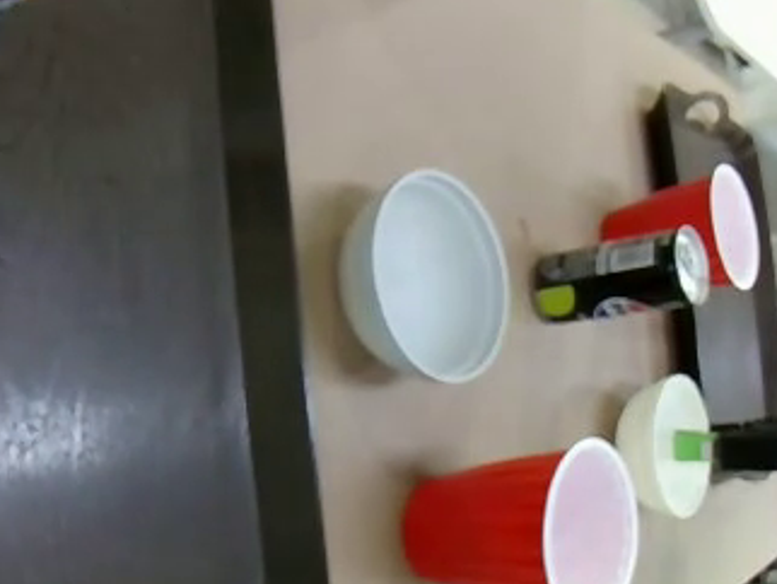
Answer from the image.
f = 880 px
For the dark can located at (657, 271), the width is 5 centimetres.
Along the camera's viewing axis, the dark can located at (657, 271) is 52 centimetres out.
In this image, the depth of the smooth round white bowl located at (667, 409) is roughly 67 centimetres.
